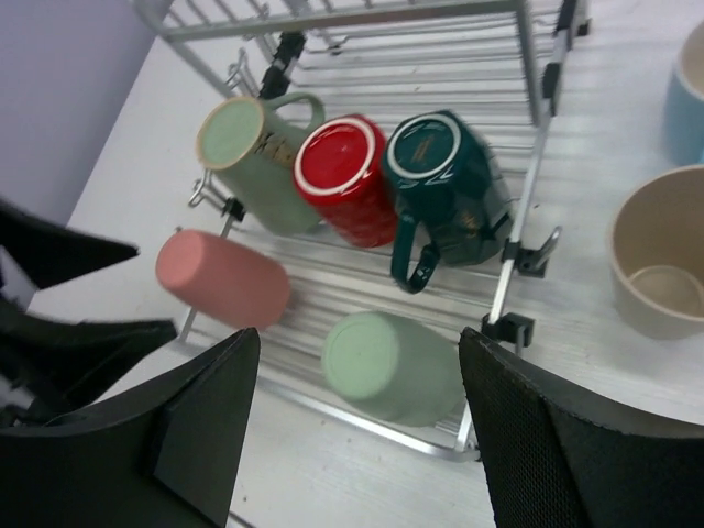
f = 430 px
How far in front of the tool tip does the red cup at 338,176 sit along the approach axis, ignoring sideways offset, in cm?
Along where the gripper points, the separation between its tips and the red cup at 338,176 is 18.5 cm.

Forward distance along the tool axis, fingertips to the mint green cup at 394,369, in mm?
The remaining forward travel before the fingers are even with the mint green cup at 394,369 is 31 mm.

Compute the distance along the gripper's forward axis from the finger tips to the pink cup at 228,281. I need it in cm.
The axial distance from the jaws to the pink cup at 228,281 is 13.9 cm.

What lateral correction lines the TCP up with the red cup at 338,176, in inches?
The sideways correction needed to align the end effector with the red cup at 338,176 is 0.6 in to the left.

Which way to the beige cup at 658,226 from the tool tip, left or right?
Horizontally, the beige cup at 658,226 is offset from the gripper to the right.

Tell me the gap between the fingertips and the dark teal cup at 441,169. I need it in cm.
The dark teal cup at 441,169 lies roughly 14.4 cm from the fingertips.

